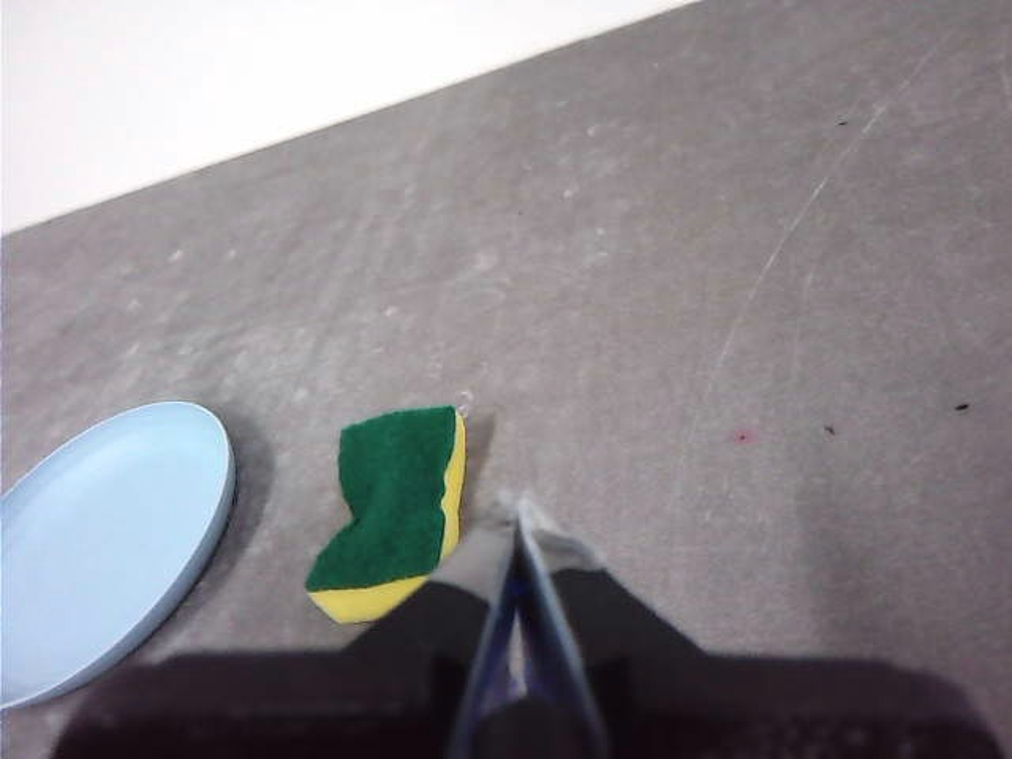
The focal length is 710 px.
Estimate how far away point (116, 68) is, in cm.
78.4
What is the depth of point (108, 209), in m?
0.886
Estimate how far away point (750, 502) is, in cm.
31.0
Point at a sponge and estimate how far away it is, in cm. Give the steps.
Location: (396, 503)
Endpoints: (345, 502), (461, 530)
Span in pixels = sqrt((461 - 345)^2 + (530 - 502)^2) = 119 px
Physical span ≈ 6.0 cm
Depth = focal length * physical span / span in pixels = 710 * 6.0 / 119 = 35.8 cm
